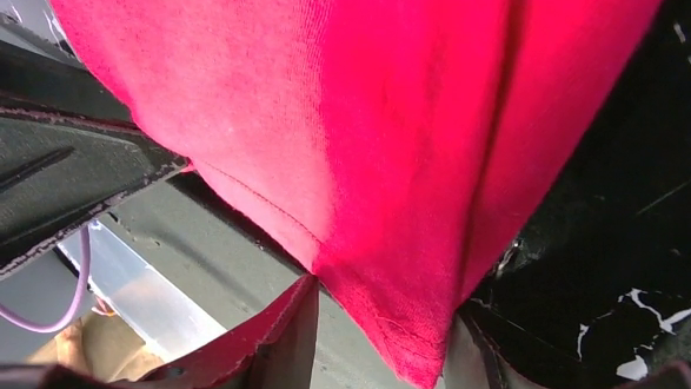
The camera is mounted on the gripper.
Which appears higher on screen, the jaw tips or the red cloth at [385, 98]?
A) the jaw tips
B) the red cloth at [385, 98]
B
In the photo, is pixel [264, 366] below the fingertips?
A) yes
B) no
A
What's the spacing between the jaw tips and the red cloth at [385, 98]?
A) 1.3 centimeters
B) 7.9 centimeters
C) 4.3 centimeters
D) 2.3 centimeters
B
